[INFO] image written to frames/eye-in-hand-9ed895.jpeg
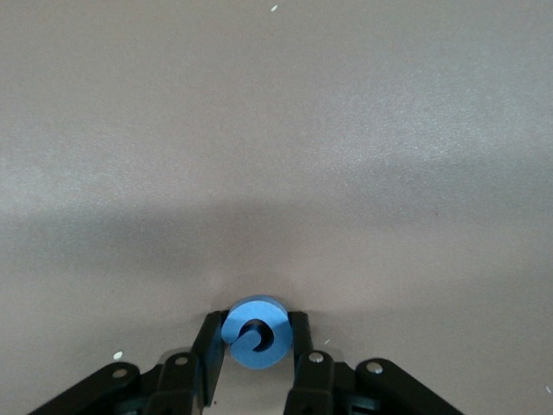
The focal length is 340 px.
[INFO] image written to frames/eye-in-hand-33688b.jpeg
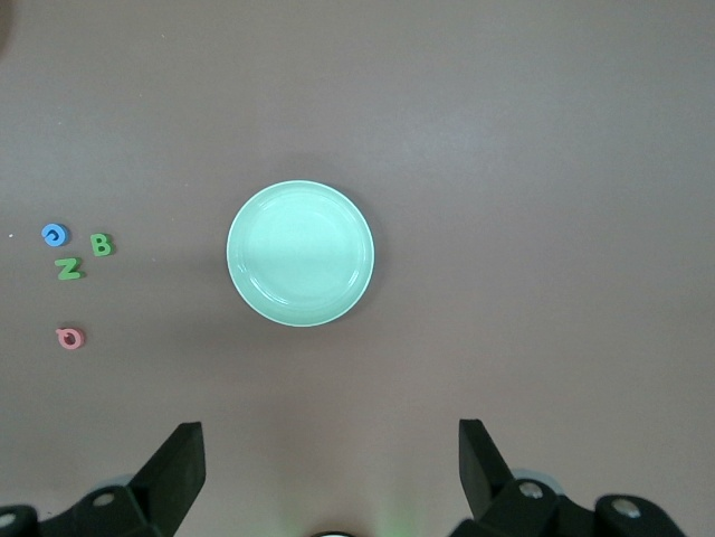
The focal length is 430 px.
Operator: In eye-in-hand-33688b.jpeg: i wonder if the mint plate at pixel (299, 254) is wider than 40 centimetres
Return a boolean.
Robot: False
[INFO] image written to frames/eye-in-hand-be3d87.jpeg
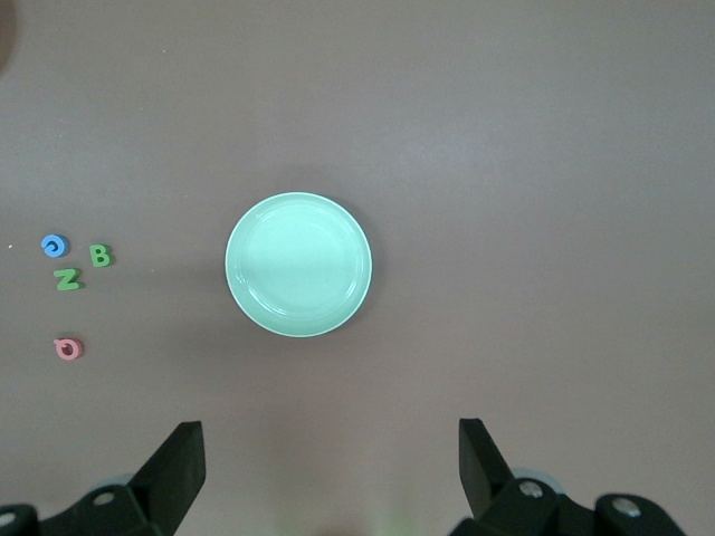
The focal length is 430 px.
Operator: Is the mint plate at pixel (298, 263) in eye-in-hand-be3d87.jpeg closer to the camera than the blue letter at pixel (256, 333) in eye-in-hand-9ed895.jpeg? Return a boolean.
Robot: False
